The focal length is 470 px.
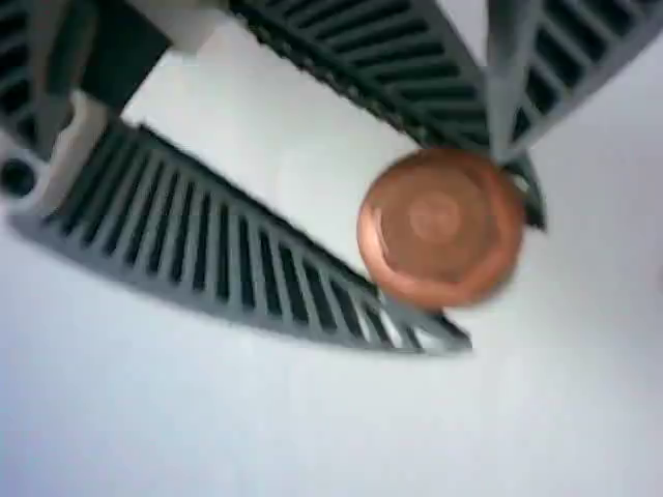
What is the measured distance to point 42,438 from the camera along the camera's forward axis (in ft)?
0.759

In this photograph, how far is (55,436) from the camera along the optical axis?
233mm

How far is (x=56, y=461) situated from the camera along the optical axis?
229 millimetres

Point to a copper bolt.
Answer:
(440, 229)

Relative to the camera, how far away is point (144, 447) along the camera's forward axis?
244 mm

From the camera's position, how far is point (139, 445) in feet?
0.798

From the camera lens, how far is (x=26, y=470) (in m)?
0.224
